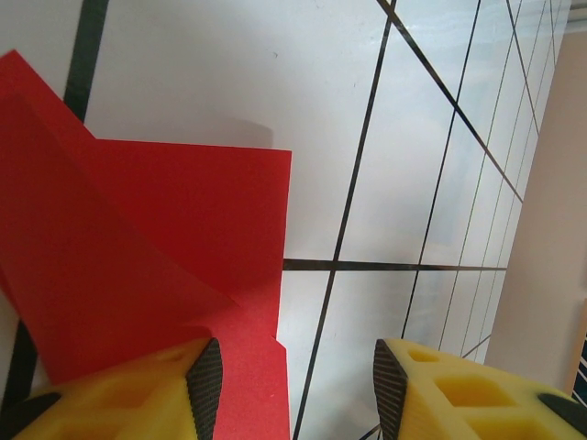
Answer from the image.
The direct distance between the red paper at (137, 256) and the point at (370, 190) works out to 10.4 centimetres.
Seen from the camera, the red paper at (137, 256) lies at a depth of 7.4 centimetres.
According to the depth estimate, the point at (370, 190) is 15.3 centimetres from the camera.
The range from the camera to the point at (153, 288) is 7.8 centimetres.
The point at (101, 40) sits 6.4 centimetres from the camera.
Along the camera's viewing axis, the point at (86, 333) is 6.9 centimetres out.
